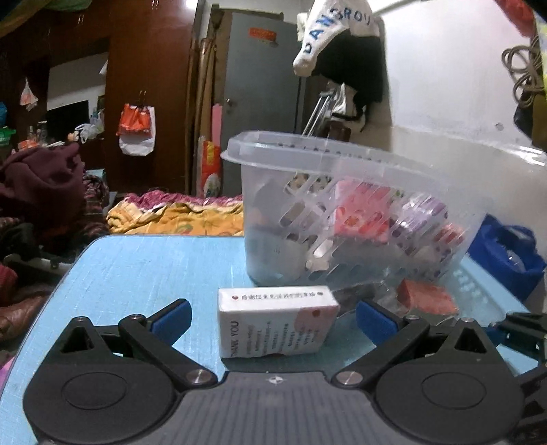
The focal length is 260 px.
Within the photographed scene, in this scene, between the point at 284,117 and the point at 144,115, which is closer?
the point at 144,115

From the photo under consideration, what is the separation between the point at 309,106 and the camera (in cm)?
225.7

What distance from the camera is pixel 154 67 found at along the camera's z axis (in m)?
1.60

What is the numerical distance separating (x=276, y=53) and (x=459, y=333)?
8.967 feet

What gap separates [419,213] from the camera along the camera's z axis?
0.630 ft

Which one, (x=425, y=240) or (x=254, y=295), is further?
(x=425, y=240)

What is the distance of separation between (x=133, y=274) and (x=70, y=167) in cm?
73.5

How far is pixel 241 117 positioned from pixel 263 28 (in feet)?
3.32

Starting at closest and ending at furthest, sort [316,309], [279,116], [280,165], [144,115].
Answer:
1. [316,309]
2. [280,165]
3. [144,115]
4. [279,116]

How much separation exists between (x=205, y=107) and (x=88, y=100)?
137.1cm

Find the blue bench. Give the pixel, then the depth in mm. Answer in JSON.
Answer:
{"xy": [136, 267], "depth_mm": 237}

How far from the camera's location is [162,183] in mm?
2096

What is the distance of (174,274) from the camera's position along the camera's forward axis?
23.7 centimetres

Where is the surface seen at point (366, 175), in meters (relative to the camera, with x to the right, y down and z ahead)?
(0.065, -0.047, 0.164)

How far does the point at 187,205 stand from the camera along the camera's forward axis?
3.423 ft

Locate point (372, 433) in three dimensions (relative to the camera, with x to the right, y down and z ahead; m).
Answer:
(0.021, 0.040, 0.039)

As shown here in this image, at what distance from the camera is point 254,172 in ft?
0.59

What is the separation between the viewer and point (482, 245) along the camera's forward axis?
0.52m

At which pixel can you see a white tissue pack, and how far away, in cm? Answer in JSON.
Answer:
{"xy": [275, 322], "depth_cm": 14.0}

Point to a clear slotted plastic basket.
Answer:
(342,205)
